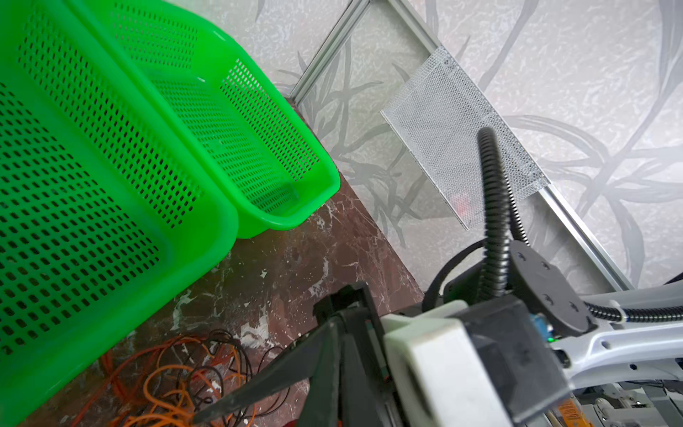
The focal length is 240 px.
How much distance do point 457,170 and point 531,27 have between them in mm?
315

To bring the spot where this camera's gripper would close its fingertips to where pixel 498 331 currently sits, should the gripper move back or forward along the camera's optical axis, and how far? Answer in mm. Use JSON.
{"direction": "back", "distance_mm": 17}

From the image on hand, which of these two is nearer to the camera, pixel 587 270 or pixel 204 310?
pixel 204 310

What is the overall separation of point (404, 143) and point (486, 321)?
535 millimetres

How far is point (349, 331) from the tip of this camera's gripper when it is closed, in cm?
4.6

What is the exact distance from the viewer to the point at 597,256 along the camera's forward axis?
52.4 centimetres

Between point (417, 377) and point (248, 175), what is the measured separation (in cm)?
41.6

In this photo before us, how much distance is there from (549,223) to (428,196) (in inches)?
11.03

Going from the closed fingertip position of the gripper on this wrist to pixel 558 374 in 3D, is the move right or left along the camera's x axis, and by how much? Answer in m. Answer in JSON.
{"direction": "right", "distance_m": 0.068}

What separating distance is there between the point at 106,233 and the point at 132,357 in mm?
121

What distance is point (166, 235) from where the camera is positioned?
284 mm

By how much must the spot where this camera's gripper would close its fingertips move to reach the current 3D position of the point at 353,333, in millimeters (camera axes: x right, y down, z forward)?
(8, 14, 44)

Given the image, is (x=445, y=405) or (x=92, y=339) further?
(x=92, y=339)

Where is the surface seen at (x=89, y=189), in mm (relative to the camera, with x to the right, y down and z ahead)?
(-271, -23, 259)

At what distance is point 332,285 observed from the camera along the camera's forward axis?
1.462 ft

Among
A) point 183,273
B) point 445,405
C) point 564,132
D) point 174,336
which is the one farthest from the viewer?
point 564,132

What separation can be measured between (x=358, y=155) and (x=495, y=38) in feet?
1.371

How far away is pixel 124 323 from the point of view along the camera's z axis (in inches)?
6.10

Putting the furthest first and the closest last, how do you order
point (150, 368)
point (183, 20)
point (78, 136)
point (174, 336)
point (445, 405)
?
point (183, 20)
point (78, 136)
point (174, 336)
point (150, 368)
point (445, 405)

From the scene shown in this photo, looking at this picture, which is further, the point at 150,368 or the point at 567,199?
the point at 567,199

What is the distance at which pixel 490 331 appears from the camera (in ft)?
0.251

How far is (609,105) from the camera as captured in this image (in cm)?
48.4

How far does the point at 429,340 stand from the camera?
7.5 centimetres

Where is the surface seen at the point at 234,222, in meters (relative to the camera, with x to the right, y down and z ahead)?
(-0.112, 0.010, 0.253)

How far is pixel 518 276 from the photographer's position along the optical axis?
0.458 ft

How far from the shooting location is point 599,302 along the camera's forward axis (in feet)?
0.725

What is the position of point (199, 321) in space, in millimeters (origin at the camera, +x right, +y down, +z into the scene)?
(-159, 115, 270)
